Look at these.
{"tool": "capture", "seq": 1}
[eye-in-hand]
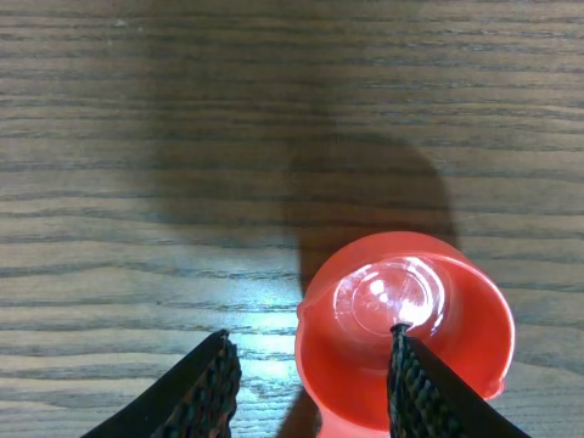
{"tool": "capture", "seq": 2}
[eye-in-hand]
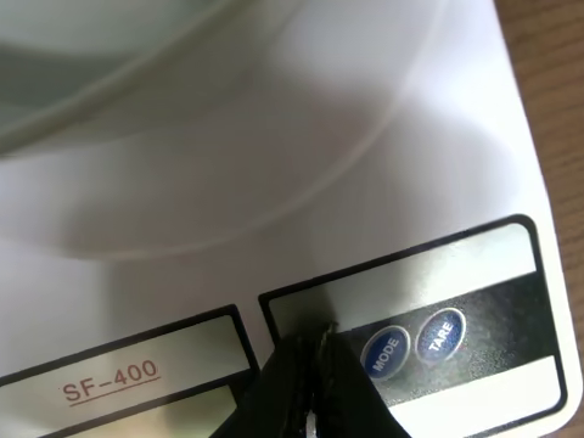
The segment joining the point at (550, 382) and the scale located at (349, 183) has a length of seven centimetres.
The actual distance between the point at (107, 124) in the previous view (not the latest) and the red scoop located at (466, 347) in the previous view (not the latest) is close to fourteen centimetres.
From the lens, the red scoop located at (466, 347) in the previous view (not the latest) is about thirteen centimetres away.
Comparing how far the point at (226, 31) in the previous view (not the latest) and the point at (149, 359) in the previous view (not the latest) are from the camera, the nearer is the point at (226, 31) in the previous view (not the latest).
